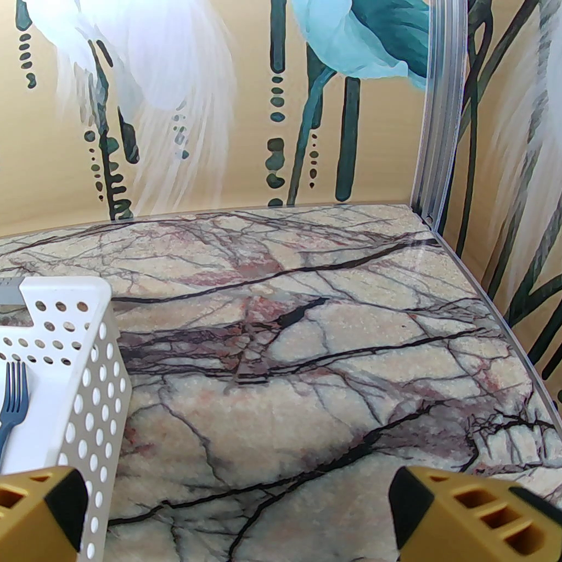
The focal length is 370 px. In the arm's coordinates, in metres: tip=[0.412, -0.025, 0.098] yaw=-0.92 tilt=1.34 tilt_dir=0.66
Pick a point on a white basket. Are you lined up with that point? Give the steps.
White basket: at (79, 383)
Where the gripper would land if lowered straight down: (253, 531)
Offset right in the image ~ -0.072 m
Offset up in the image ~ 0.044 m
Image right, in the arm's axes = (cos(yaw), sin(yaw)) = (cos(-0.92), sin(-0.92)) = (0.606, -0.796)
Image up, in the arm's axes = (-sin(yaw), cos(yaw)) = (0.796, 0.606)
Move = offset right * image right + offset up * image up = -0.072 * (0.606, -0.796) + 0.044 * (0.796, 0.606) = (-0.009, 0.084) m
Goal = tip + move = (0.412, -0.025) + (-0.009, 0.084) = (0.403, 0.059) m
Length of the move = sqrt((-0.009)**2 + 0.084**2) = 0.084 m
Lined up (within 0.02 m)? 0.084 >= 0.02, so no
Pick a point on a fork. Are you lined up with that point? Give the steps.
Fork: at (16, 400)
Where the gripper would land if lowered straight down: (253, 531)
Offset right in the image ~ -0.163 m
Offset up in the image ~ 0.070 m
Image right, in the arm's axes = (cos(yaw), sin(yaw)) = (cos(-0.92), sin(-0.92)) = (0.606, -0.796)
Image up, in the arm's axes = (-sin(yaw), cos(yaw)) = (0.796, 0.606)
Move = offset right * image right + offset up * image up = -0.163 * (0.606, -0.796) + 0.070 * (0.796, 0.606) = (-0.043, 0.172) m
Goal = tip + move = (0.412, -0.025) + (-0.043, 0.172) = (0.369, 0.147) m
Length of the move = sqrt((-0.043)**2 + 0.172**2) = 0.177 m
Lined up (within 0.02 m)? 0.177 >= 0.02, so no
